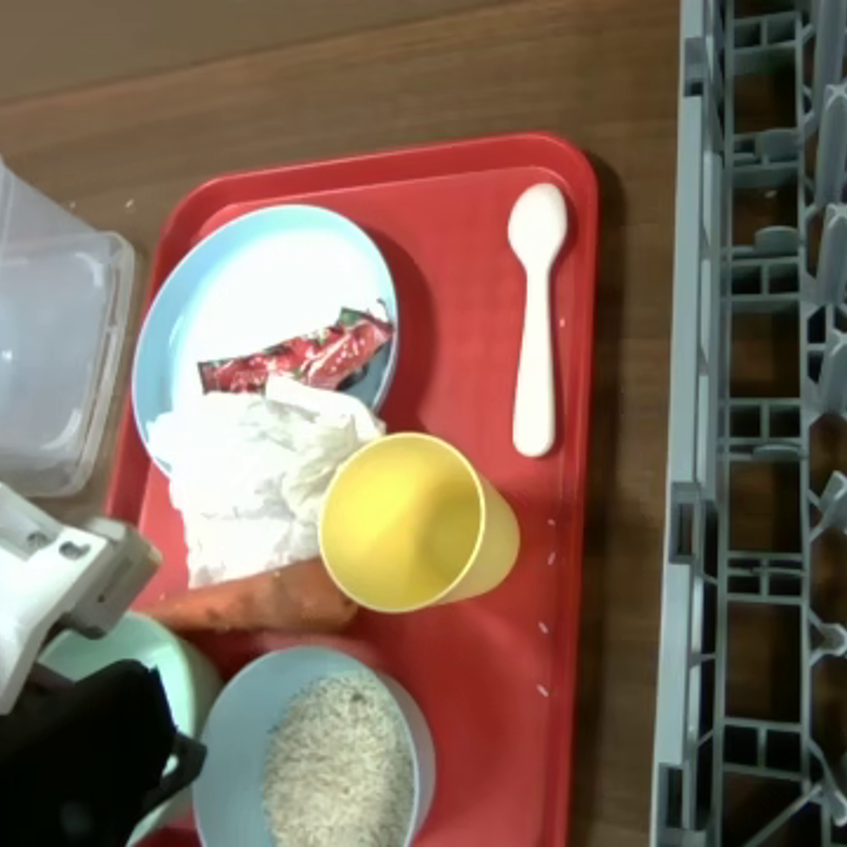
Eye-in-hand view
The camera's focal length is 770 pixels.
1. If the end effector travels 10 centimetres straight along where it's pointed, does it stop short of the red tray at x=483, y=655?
Yes.
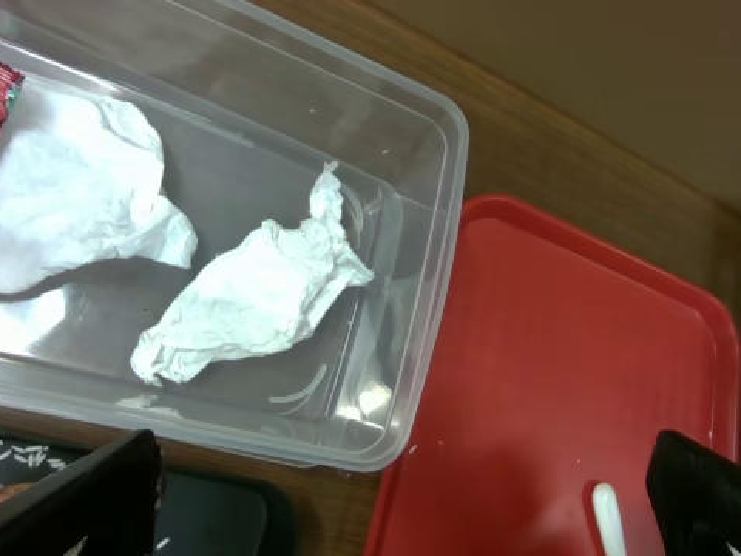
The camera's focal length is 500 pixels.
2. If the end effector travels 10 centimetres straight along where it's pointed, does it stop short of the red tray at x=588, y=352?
Yes.
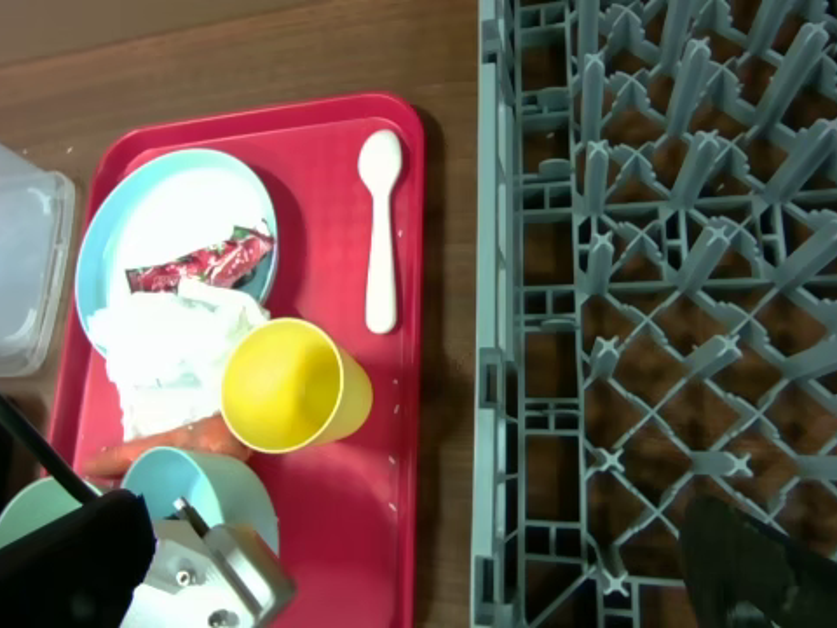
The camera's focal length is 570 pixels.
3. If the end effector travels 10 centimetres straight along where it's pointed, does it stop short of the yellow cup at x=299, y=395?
Yes.
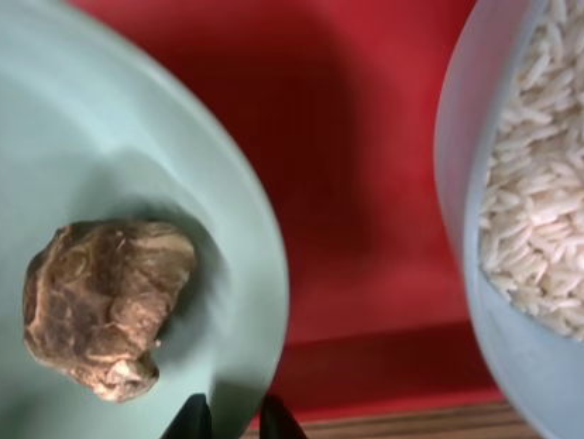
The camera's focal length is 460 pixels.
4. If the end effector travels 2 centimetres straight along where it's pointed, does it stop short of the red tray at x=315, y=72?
Yes.
